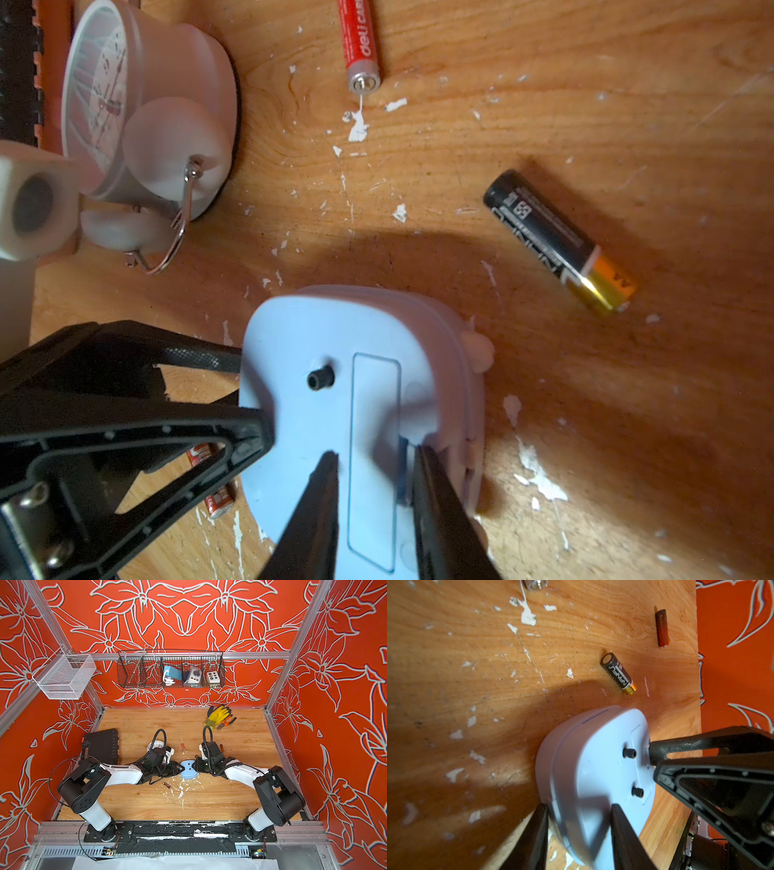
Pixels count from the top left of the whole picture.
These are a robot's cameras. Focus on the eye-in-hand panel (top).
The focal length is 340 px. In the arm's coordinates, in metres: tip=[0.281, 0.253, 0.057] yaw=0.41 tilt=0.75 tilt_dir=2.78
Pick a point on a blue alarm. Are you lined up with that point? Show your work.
Blue alarm: pixel (376, 335)
Going straight down, the gripper lands at: (390, 462)
Offset right in the image ≈ -0.005 m
Offset up in the image ≈ 0.034 m
Image right, in the arm's axes = (cos(yaw), sin(yaw)) = (cos(0.41), sin(0.41)) = (0.917, 0.399)
Image up, in the arm's axes = (-sin(yaw), cos(yaw)) = (-0.399, 0.917)
Move = offset right × image right + offset up × image up = -0.005 × (0.917, 0.399) + 0.034 × (-0.399, 0.917) = (-0.018, 0.029) m
Goal = tip + move = (0.281, 0.253) + (-0.018, 0.029) = (0.263, 0.282) m
Distance to move = √((-0.018)² + 0.029²) = 0.034 m
Lined up (within 0.02 m)? 0.034 ≥ 0.02, so no
